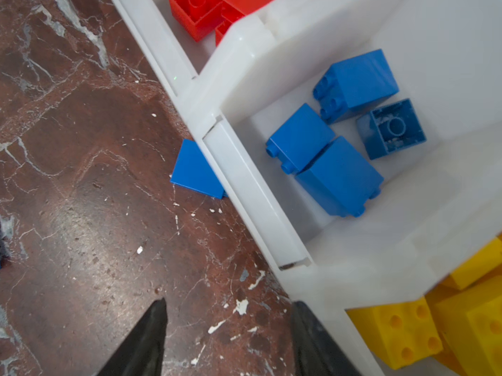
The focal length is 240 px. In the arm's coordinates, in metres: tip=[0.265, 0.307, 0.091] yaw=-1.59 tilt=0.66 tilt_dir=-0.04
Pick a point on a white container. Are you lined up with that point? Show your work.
White container: at (480, 61)
Going straight down, the gripper lands at: (220, 270)
Error right in the image ≈ 0.160 m
Error up in the image ≈ 0.123 m
Image right, in the arm's axes = (cos(yaw), sin(yaw)) = (cos(-1.59), sin(-1.59)) = (-0.019, -1.000)
Image up, in the arm's axes = (-sin(yaw), cos(yaw)) = (1.000, -0.019)
Move = error right × image right + error up × image up = 0.160 × (-0.019, -1.000) + 0.123 × (1.000, -0.019) = (0.120, -0.162) m
New position = tip + move = (0.265, 0.307) + (0.120, -0.162) = (0.385, 0.145) m
Length of the move = √(0.120² + (-0.162)²) = 0.202 m
Lined up (within 0.02 m)? 0.202 ≥ 0.02, so no
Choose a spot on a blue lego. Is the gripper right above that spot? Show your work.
Blue lego: at (357, 83)
Going straight down, the gripper lands at: (220, 270)
Error right in the image ≈ 0.095 m
Error up in the image ≈ 0.121 m
Image right, in the arm's axes = (cos(yaw), sin(yaw)) = (cos(-1.59), sin(-1.59)) = (-0.019, -1.000)
Image up, in the arm's axes = (-sin(yaw), cos(yaw)) = (1.000, -0.019)
Move = error right × image right + error up × image up = 0.095 × (-0.019, -1.000) + 0.121 × (1.000, -0.019) = (0.119, -0.097) m
New position = tip + move = (0.265, 0.307) + (0.119, -0.097) = (0.384, 0.210) m
Length of the move = √(0.119² + (-0.097)²) = 0.154 m
Lined up (within 0.02 m)? 0.154 ≥ 0.02, so no
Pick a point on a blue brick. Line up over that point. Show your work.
Blue brick: at (303, 136)
Going straight down, the gripper lands at: (220, 270)
Error right in the image ≈ 0.060 m
Error up in the image ≈ 0.090 m
Image right, in the arm's axes = (cos(yaw), sin(yaw)) = (cos(-1.59), sin(-1.59)) = (-0.019, -1.000)
Image up, in the arm's axes = (-sin(yaw), cos(yaw)) = (1.000, -0.019)
Move = error right × image right + error up × image up = 0.060 × (-0.019, -1.000) + 0.090 × (1.000, -0.019) = (0.089, -0.062) m
New position = tip + move = (0.265, 0.307) + (0.089, -0.062) = (0.354, 0.245) m
Length of the move = √(0.089² + (-0.062)²) = 0.108 m
Lined up already (within 0.02 m)? 0.108 ≥ 0.02, so no
